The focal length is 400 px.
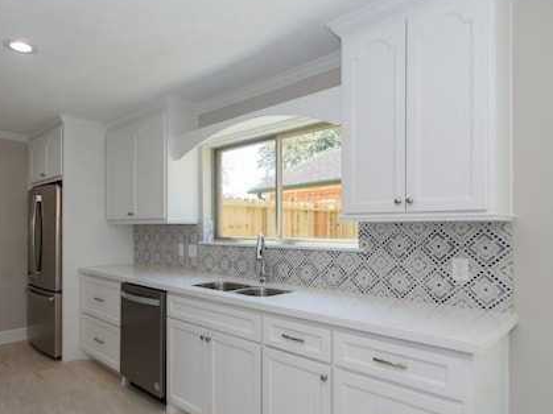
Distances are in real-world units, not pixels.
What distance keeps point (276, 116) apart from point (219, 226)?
1289mm

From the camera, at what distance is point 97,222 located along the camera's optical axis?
3900 millimetres

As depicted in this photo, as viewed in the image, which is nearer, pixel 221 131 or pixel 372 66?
pixel 372 66

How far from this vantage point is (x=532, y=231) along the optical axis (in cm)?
194

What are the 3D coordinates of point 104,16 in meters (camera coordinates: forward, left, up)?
(1.95, 0.87, 0.96)

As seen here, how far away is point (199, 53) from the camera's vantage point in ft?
8.05

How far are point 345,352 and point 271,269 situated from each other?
1204 millimetres

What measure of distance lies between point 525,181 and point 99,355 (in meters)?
3.35

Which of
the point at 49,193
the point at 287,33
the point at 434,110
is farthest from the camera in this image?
the point at 49,193

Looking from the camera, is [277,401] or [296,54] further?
[296,54]

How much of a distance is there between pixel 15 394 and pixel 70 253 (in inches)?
51.7

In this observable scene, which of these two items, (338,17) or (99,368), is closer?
(338,17)

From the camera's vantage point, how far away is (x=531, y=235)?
6.38 feet

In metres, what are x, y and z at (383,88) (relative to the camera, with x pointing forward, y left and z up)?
(2.00, -0.49, 0.55)

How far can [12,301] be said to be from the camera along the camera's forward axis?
161 inches

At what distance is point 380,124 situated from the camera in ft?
6.59

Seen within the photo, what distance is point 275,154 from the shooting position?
125 inches

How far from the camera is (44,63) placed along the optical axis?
2444mm

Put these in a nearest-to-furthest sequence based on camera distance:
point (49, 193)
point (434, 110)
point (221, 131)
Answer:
point (434, 110) → point (221, 131) → point (49, 193)

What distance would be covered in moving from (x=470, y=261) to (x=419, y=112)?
30.2 inches

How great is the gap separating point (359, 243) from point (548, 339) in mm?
955

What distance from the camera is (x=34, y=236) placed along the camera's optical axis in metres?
3.82

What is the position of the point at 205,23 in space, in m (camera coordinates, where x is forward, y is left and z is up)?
(2.09, 0.38, 0.96)
